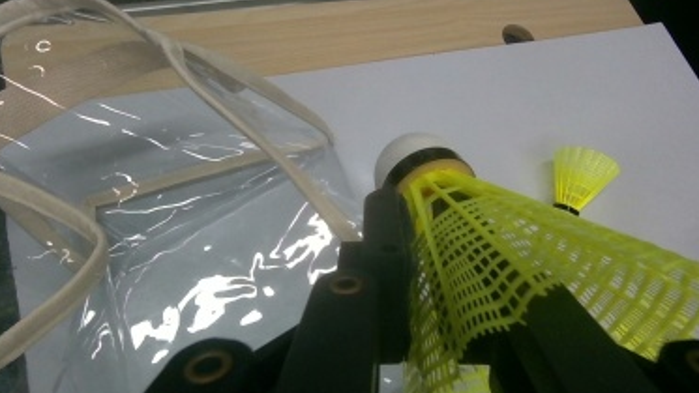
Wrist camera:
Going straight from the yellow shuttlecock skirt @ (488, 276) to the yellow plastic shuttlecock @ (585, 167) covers 37 cm.
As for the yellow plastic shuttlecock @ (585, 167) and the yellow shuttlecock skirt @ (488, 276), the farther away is the yellow plastic shuttlecock.
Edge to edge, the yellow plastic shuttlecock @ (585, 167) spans 6 cm.
